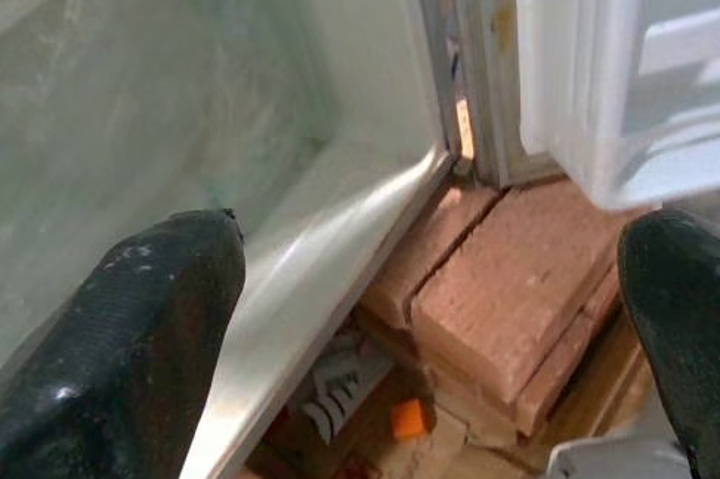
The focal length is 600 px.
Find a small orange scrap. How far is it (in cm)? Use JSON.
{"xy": [408, 416], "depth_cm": 58.5}
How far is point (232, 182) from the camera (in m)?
0.43
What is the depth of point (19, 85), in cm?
27.8
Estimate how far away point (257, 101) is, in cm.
41.9
